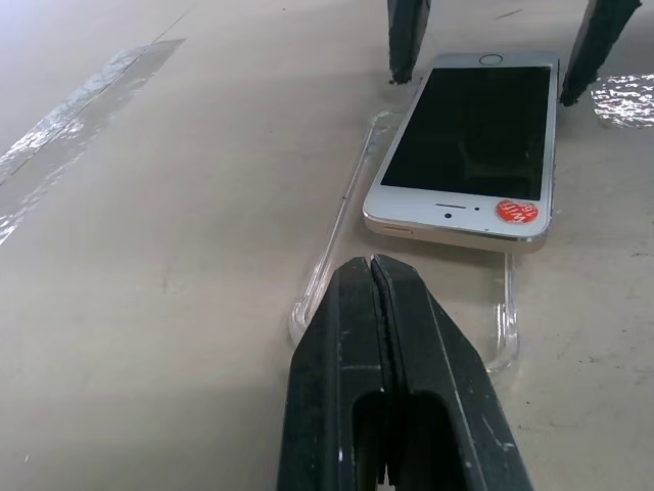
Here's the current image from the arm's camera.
- distance from camera to the white smartphone located at [464, 142] in cm? Format: JSON
- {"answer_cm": 14.4}
- distance from camera to the point at [497, 243] in cm? Format: JSON
- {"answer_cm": 11.3}
- distance from camera to the point at [194, 252] in cm? Format: JSON
- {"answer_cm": 14.5}
